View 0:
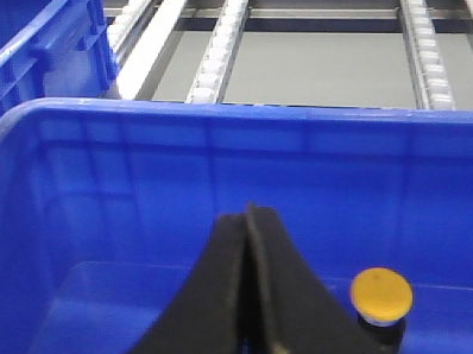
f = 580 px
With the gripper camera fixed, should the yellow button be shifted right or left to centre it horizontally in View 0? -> left
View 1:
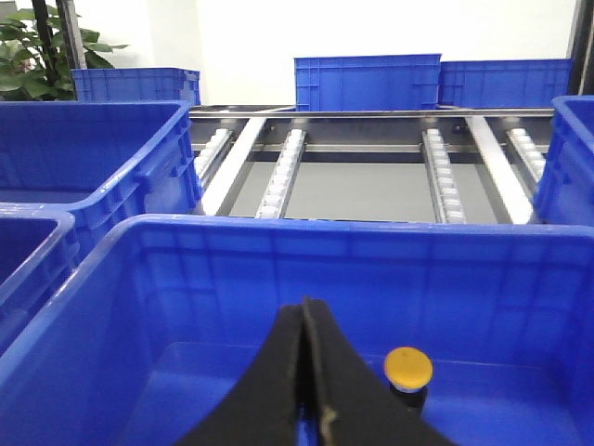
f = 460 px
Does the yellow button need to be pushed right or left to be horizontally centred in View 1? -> left
